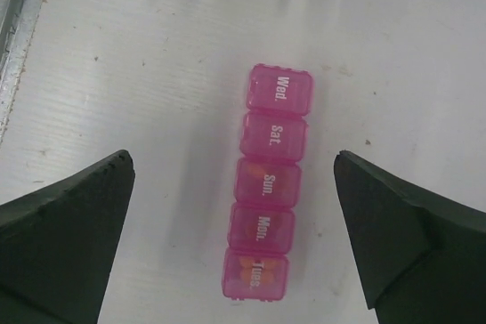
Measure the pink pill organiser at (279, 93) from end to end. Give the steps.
Real size ≈ 14.0 cm
Edges: (252, 298), (282, 69)
Apparent size = √((282 - 252)² + (298 - 69)²) = 231 px
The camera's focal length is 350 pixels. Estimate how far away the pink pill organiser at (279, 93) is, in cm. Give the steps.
Distance from the camera = focal length · real size / apparent size = 350 · 14.0 / 231 = 21.2 cm
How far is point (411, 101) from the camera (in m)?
0.249
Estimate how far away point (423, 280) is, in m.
0.082
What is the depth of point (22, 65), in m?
0.211
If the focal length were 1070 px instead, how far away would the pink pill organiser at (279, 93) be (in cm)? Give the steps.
Distance from the camera = focal length · real size / apparent size = 1070 · 14.0 / 231 = 64.8 cm
